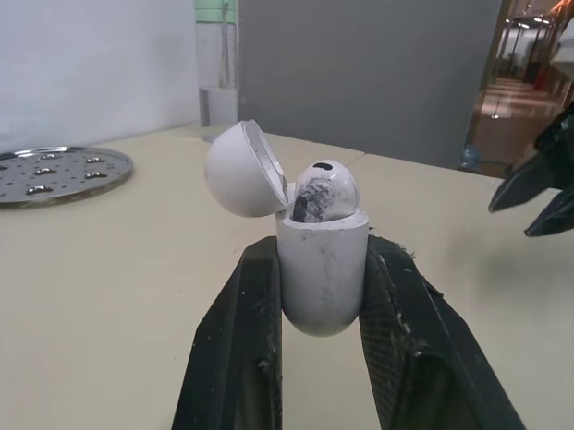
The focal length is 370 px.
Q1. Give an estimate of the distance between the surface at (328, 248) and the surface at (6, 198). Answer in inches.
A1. 17.4 inches

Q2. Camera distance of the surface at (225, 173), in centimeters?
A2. 7.8 centimeters

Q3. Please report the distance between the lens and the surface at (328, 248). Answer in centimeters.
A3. 7.4 centimeters

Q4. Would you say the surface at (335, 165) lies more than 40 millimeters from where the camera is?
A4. Yep

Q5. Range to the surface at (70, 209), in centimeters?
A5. 39.6 centimeters

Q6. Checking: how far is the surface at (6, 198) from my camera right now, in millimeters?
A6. 388 millimeters

